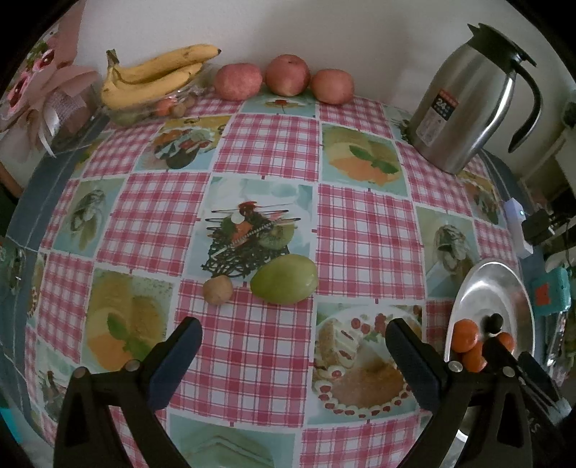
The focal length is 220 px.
will need to grip the green fruit at (287, 280), how wide is it ~5.0cm
How far is it from the small brown round fruit at (216, 289) over to the green fruit at (287, 280)? ~5.6cm
